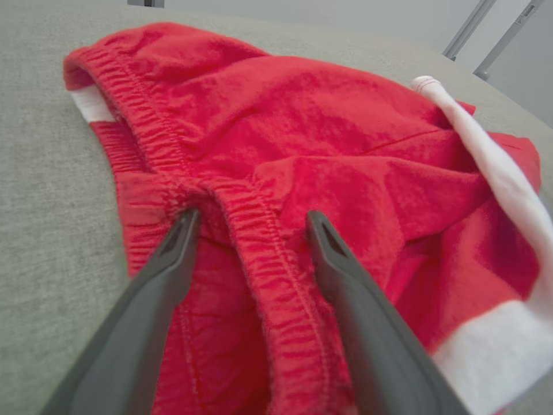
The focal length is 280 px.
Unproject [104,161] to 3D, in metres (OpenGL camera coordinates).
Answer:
(-0.075, 0.020, -0.118)

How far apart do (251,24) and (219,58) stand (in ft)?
0.502

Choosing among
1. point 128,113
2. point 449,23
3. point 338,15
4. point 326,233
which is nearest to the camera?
point 326,233

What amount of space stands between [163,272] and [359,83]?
0.474ft

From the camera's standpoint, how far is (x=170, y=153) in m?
0.115

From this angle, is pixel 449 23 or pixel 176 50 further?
pixel 449 23

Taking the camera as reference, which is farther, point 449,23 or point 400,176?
point 449,23

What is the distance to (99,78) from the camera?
0.393 feet

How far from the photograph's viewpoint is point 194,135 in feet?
0.404

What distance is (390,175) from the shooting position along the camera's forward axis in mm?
128

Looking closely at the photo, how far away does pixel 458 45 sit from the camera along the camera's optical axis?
96.1 centimetres

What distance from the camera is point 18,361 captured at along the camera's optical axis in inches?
2.93

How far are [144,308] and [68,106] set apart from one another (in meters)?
0.121

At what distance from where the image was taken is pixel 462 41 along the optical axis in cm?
94.7

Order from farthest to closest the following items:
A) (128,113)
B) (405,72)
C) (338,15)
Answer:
(338,15)
(405,72)
(128,113)

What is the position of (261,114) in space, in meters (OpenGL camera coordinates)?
(-0.007, 0.045, -0.136)

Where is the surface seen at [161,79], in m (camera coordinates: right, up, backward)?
(-0.055, 0.062, -0.131)

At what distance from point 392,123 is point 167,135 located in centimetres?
11.5

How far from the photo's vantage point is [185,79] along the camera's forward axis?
0.136 meters

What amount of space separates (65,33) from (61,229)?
0.147m

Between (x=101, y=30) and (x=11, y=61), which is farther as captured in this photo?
(x=101, y=30)

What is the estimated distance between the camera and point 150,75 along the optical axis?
12.9 cm
